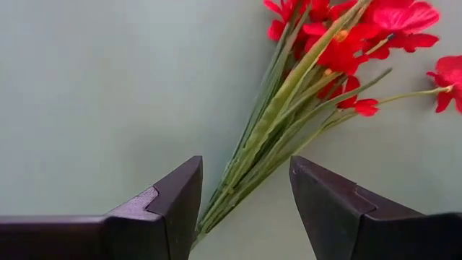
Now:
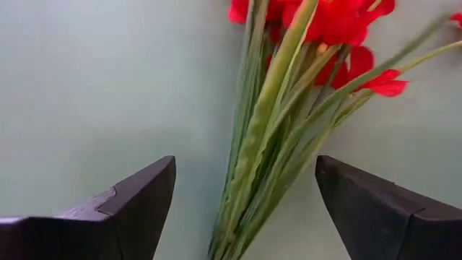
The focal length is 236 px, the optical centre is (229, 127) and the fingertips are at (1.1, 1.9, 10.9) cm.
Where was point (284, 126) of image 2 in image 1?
[289, 120]
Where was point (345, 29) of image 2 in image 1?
[346, 62]
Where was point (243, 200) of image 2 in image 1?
[247, 165]
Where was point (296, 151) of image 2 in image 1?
[292, 140]
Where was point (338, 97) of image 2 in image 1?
[330, 104]
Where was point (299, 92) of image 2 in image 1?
[305, 98]
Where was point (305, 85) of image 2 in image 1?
[311, 94]
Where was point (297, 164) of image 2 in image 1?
[289, 150]
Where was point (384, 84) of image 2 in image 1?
[364, 107]
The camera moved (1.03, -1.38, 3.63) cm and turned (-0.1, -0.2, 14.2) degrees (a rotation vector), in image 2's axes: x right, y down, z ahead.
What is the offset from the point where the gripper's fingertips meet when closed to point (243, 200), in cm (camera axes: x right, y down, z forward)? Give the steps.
Same point in image 1: (247, 165)
Lens distortion: small
Corrected for the turn = (247, 165) rotated by (0.1, 0.2, -14.2) degrees = (257, 159)
Disparity in y = 159 - 200 = -41 px
Pixels from centre = 159 - 127 = 32 px
Depth = (focal length × move down - pixels from centre × move ahead) / disparity = (236 × (-1.38) - 32 × 3.63) / (-41) = (-325.68 - 116.16) / (-41) = -441.84 / (-41) = 10.8 cm
Right of the camera = (x - centre x) × depth / focal length = (243 - 229) × 10.8 / 236 = 0.6 cm
Down from the camera = (y - centre y) × depth / focal length = (200 - 127) × 10.8 / 236 = 3.3 cm
From the fingertips = (right, down, depth) - fingertips = (0.6, 3.3, 10.8) - (1.1, 1.9, 10.9) = (-0.5, 1.4, -0.1) cm
Between the fingers? maybe
